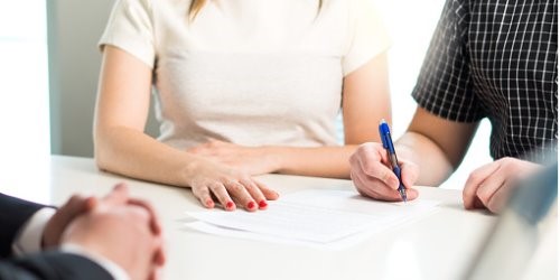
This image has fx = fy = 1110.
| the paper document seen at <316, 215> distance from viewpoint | 1.66 metres. |
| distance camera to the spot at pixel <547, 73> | 2.05 metres. |
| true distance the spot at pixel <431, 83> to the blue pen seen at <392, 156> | 0.50 metres. |
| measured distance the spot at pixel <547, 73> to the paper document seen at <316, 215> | 0.63 metres. |
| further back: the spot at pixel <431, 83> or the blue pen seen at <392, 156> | The spot at pixel <431, 83>. |
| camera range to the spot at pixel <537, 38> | 2.08 metres. |
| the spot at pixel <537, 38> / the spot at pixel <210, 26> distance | 0.67 metres. |
